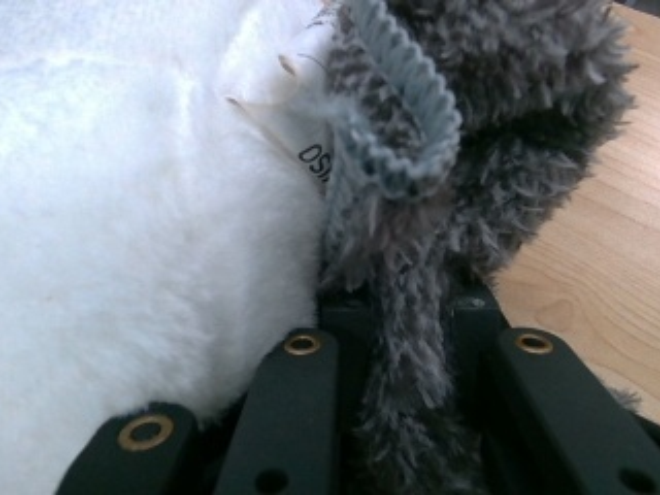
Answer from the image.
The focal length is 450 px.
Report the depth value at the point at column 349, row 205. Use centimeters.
7.7cm
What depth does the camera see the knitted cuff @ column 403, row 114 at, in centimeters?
7.3cm
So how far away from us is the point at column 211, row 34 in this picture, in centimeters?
8.1cm
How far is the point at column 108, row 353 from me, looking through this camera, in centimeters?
6.5cm
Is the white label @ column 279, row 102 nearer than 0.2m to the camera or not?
yes
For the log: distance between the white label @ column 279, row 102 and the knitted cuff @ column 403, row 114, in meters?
0.022m
